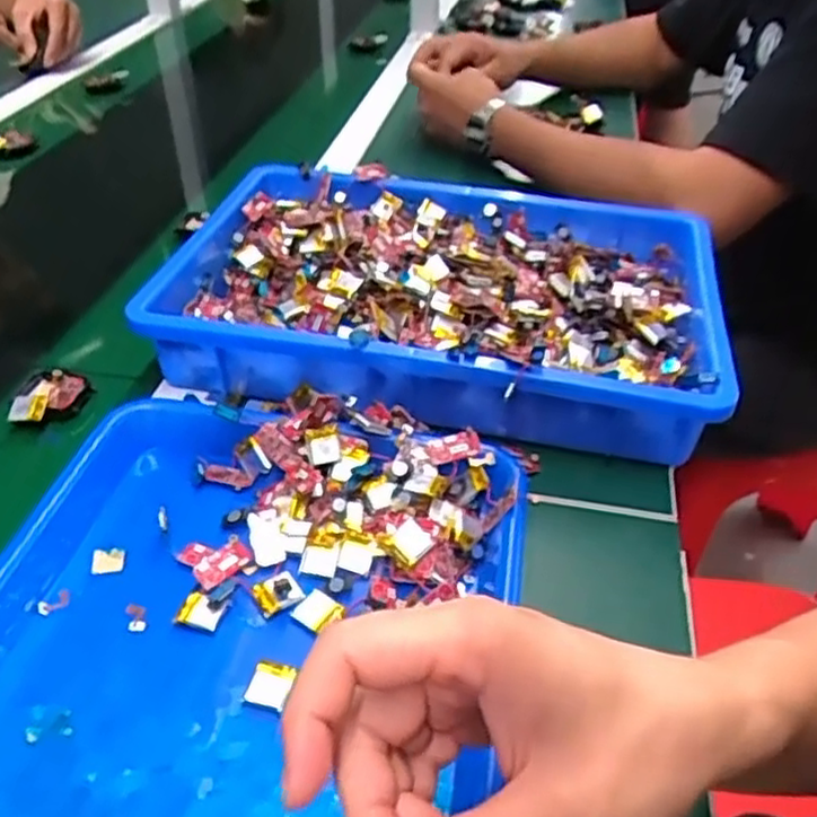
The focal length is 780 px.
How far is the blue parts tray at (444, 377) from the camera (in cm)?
56.9
